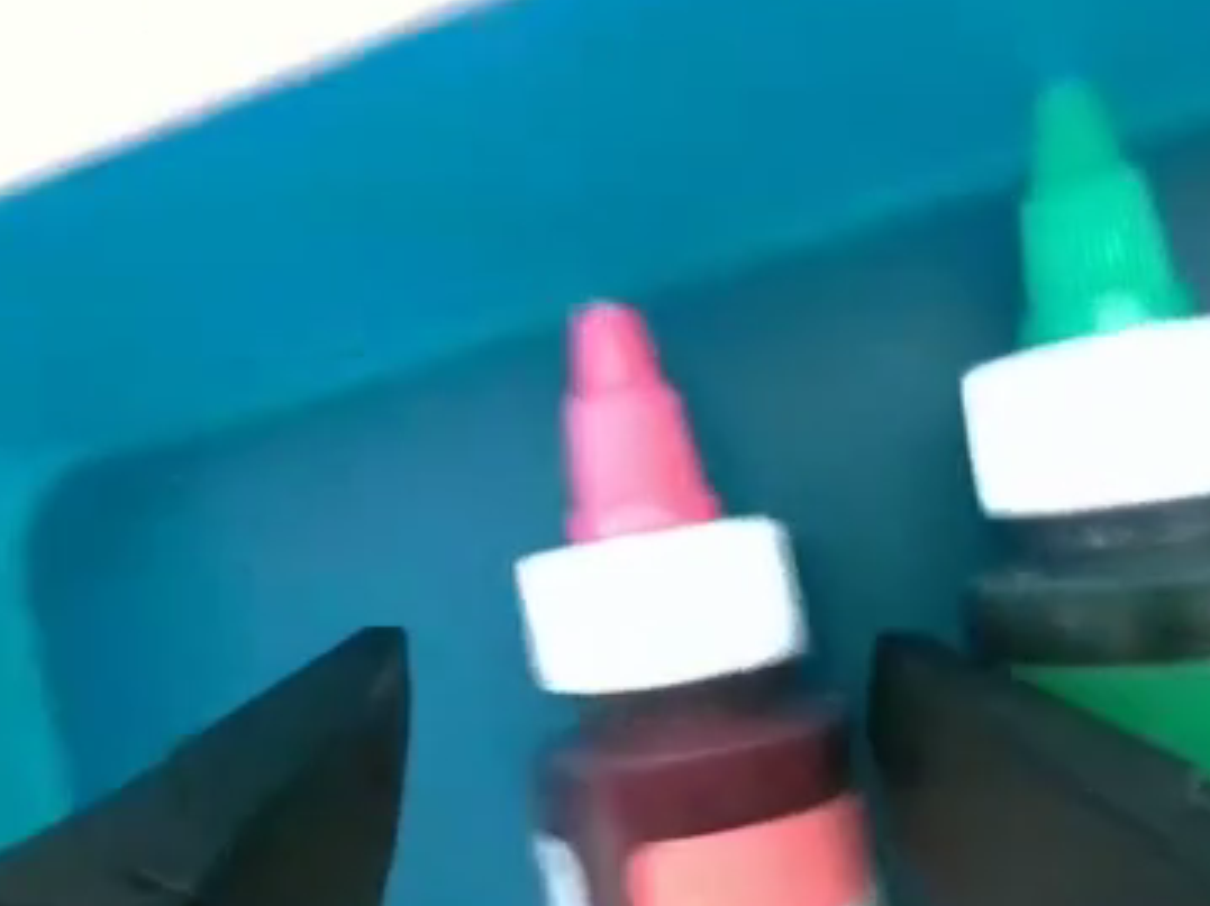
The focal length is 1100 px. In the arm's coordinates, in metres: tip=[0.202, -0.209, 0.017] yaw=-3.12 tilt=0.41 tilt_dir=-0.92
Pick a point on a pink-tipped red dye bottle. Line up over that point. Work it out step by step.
Pink-tipped red dye bottle: pixel (669, 715)
Going straight down, the gripper lands at: (636, 679)
Gap right in the picture ≈ 0.005 m
Gap up in the picture ≈ -0.002 m
Picture right, in the arm's axes = (cos(yaw), sin(yaw)) = (cos(-3.12), sin(-3.12)) = (-1.000, -0.022)
Picture up, in the arm's axes = (-sin(yaw), cos(yaw)) = (0.022, -1.000)
Move = gap right · picture right + gap up · picture up = 0.005 · (-1.000, -0.022) + (-0.002) · (0.022, -1.000) = (-0.005, 0.002) m
Goal = tip + move = (0.202, -0.209) + (-0.005, 0.002) = (0.197, -0.207) m
Length of the move = √((-0.005)² + 0.002²) = 0.005 m
Lined up before moving (within 0.02 m)? 0.005 < 0.02, so yes
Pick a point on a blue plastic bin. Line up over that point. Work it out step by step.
Blue plastic bin: pixel (224, 375)
Going straight down, the gripper lands at: (636, 679)
Gap right in the picture ≈ -0.052 m
Gap up in the picture ≈ 0.032 m
Picture right, in the arm's axes = (cos(yaw), sin(yaw)) = (cos(-3.12), sin(-3.12)) = (-1.000, -0.022)
Picture up, in the arm's axes = (-sin(yaw), cos(yaw)) = (0.022, -1.000)
Move = gap right · picture right + gap up · picture up = -0.052 · (-1.000, -0.022) + 0.032 · (0.022, -1.000) = (0.053, -0.031) m
Goal = tip + move = (0.202, -0.209) + (0.053, -0.031) = (0.255, -0.240) m
Length of the move = √(0.053² + (-0.031)²) = 0.061 m
Lined up before moving (within 0.02 m)? 0.061 ≥ 0.02, so no
